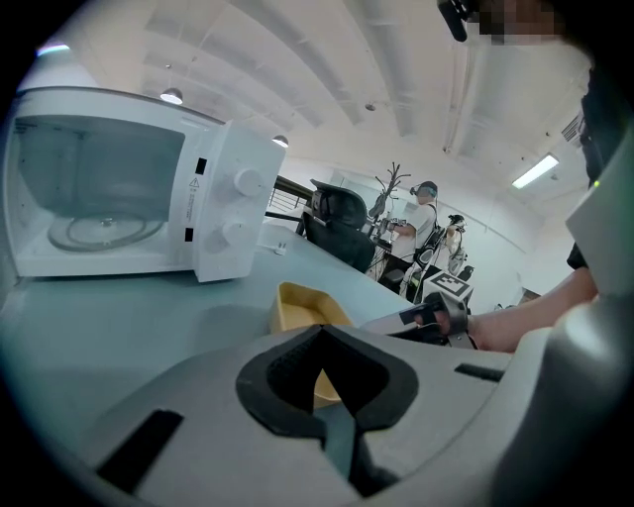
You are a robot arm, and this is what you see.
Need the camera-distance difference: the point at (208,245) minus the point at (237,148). 3.5cm.
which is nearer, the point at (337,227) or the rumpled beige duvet Not found.
